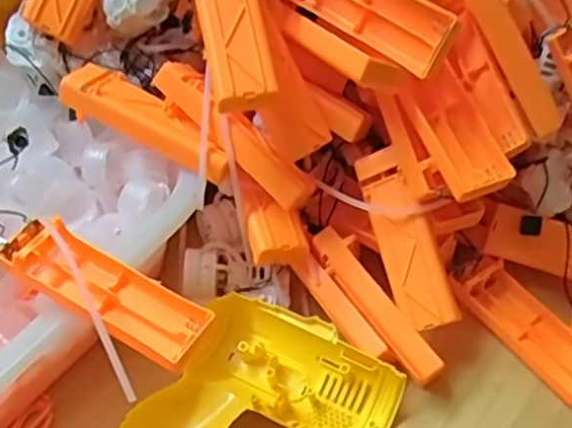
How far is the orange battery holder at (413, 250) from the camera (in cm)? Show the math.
Endpoints: (375, 153), (435, 328)
Actual span ~ 10.9 cm
Apparent span = sqrt((435 - 375)**2 + (328 - 153)**2) = 185 px
Focal length ~ 680 px
Depth = focal length * actual span / apparent span = 680 * 10.9 / 185 = 40.1 cm
